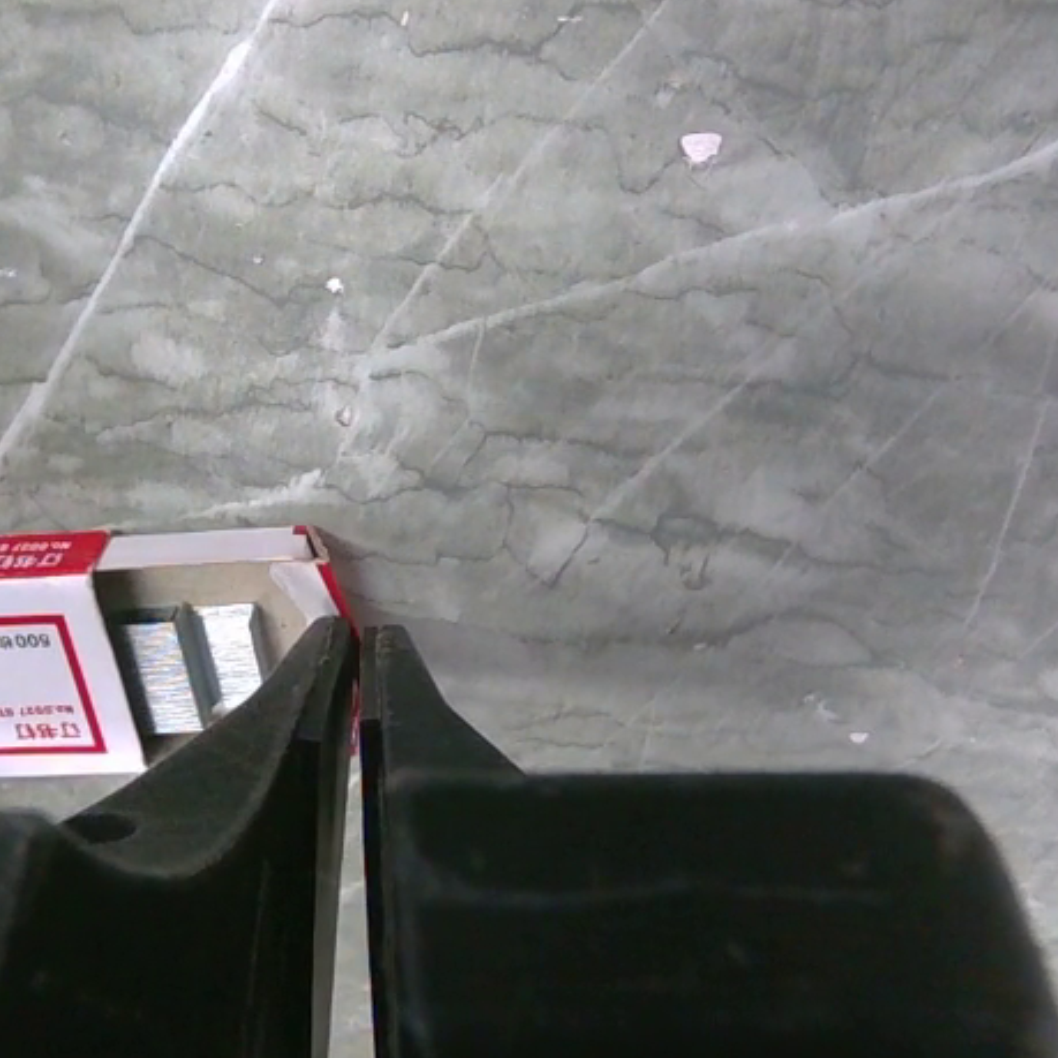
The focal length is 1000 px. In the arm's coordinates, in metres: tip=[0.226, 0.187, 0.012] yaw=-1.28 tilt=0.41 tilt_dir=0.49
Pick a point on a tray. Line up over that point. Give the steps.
Tray: at (208, 547)
Going straight down, the gripper lands at: (363, 621)
Offset right in the picture ≈ -0.022 m
Offset up in the picture ≈ 0.014 m
Picture right, in the arm's axes = (cos(yaw), sin(yaw)) = (cos(-1.28), sin(-1.28)) = (0.287, -0.958)
Picture up, in the arm's axes = (-sin(yaw), cos(yaw)) = (0.958, 0.287)
Move = offset right × picture right + offset up × picture up = -0.022 × (0.287, -0.958) + 0.014 × (0.958, 0.287) = (0.007, 0.025) m
Target = tip + move = (0.226, 0.187) + (0.007, 0.025) = (0.233, 0.212) m
Length of the move = √(0.007² + 0.025²) = 0.026 m
Already lined up (within 0.02 m)? 0.026 ≥ 0.02, so no
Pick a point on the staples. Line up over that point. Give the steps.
Staples: at (185, 667)
Going straight down, the gripper lands at: (363, 621)
Offset right in the picture ≈ -0.025 m
Offset up in the picture ≈ -0.003 m
Picture right, in the arm's axes = (cos(yaw), sin(yaw)) = (cos(-1.28), sin(-1.28)) = (0.287, -0.958)
Picture up, in the arm's axes = (-sin(yaw), cos(yaw)) = (0.958, 0.287)
Move = offset right × picture right + offset up × picture up = -0.025 × (0.287, -0.958) + (-0.003) × (0.958, 0.287) = (-0.010, 0.023) m
Target = tip + move = (0.226, 0.187) + (-0.010, 0.023) = (0.216, 0.210) m
Length of the move = √((-0.010)² + 0.023²) = 0.025 m
Already lined up (within 0.02 m)? 0.025 ≥ 0.02, so no
